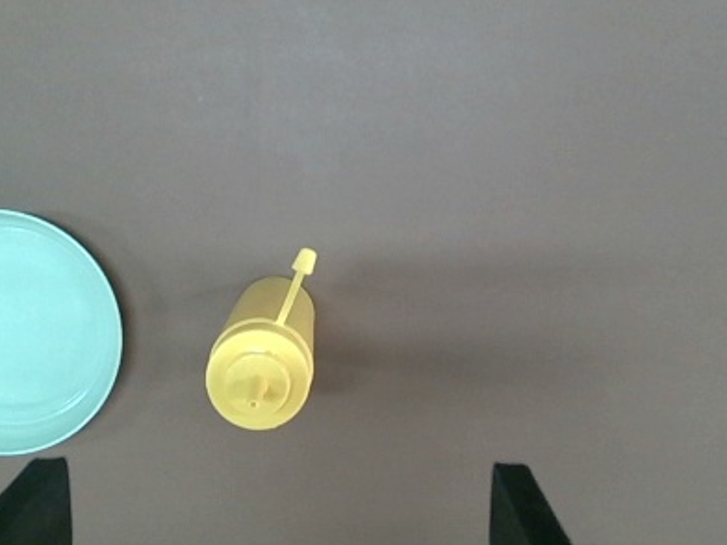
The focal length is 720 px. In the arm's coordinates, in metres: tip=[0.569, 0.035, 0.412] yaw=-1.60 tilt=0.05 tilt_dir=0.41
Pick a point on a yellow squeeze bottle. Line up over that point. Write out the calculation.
Yellow squeeze bottle: pixel (262, 354)
Spot straight below the gripper: (326, 256)
Gap right in the image ~ -0.034 m
Gap up in the image ~ -0.035 m
Image right, in the arm's axes = (cos(yaw), sin(yaw)) = (cos(-1.60), sin(-1.60)) = (-0.029, -1.000)
Image up, in the arm's axes = (-sin(yaw), cos(yaw)) = (1.000, -0.029)
Move = gap right * image right + gap up * image up = -0.034 * (-0.029, -1.000) + (-0.035) * (1.000, -0.029) = (-0.034, 0.035) m
New position = tip + move = (0.569, 0.035) + (-0.034, 0.035) = (0.535, 0.070) m
Length of the move = sqrt((-0.034)**2 + 0.035**2) = 0.049 m
Lined up to begin with (within 0.02 m)? 0.049 >= 0.02, so no
